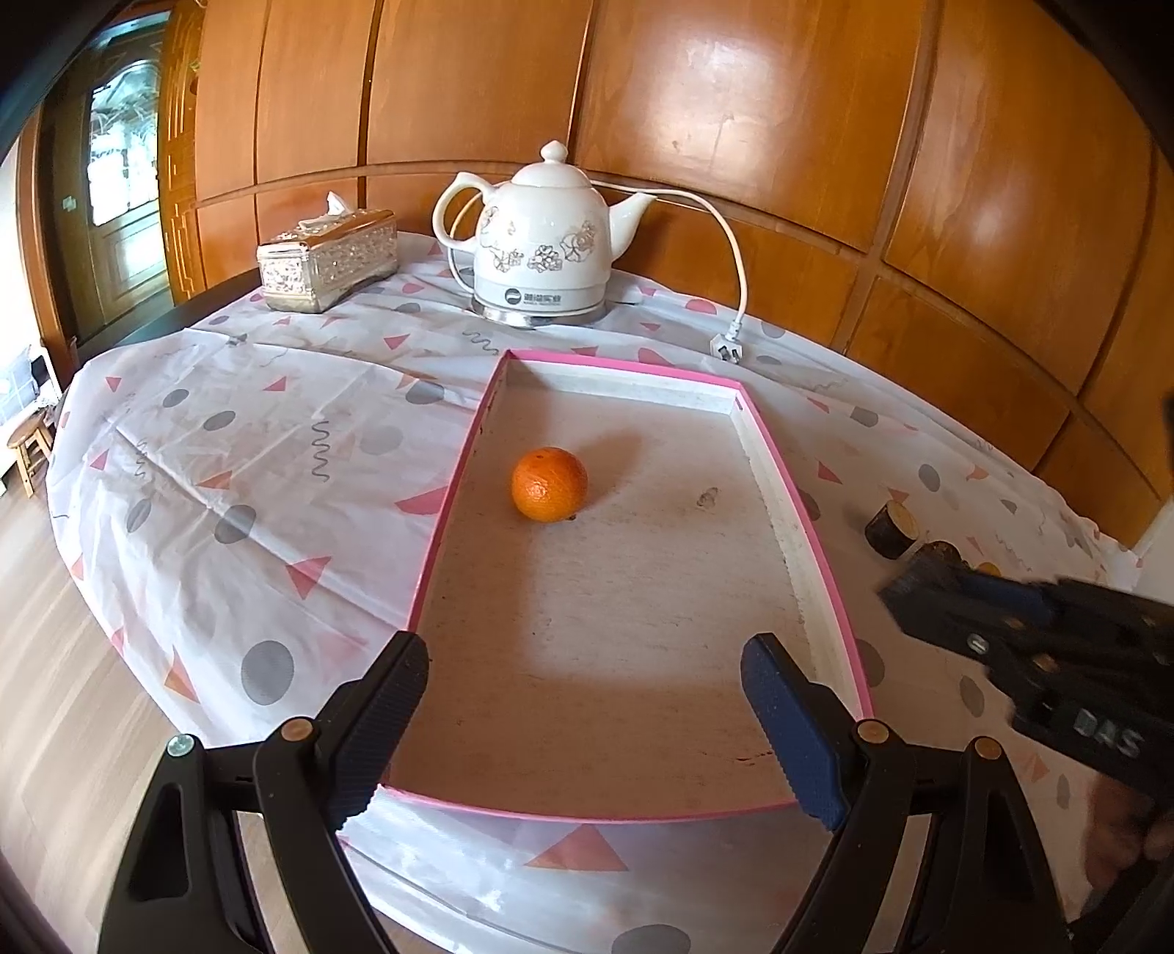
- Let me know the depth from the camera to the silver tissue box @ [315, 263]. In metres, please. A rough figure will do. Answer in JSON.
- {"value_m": 0.39}
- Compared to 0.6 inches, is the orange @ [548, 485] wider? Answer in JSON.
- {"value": true}
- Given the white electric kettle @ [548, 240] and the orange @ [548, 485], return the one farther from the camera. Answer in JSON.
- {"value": "white electric kettle"}
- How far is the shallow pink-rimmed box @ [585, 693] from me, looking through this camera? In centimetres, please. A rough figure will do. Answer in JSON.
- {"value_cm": 17}
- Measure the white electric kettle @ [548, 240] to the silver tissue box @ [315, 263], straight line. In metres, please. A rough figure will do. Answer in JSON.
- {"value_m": 0.28}
